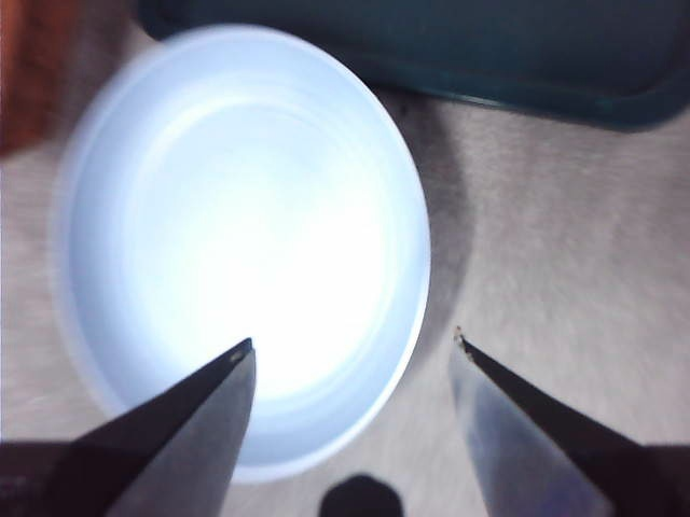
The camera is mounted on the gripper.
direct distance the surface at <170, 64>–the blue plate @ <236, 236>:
9 centimetres
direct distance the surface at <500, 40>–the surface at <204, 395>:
18 centimetres
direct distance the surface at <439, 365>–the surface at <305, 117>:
13 centimetres
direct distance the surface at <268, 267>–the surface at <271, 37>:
11 centimetres
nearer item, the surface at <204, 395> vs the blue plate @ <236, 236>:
the surface at <204, 395>
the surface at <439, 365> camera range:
21 centimetres
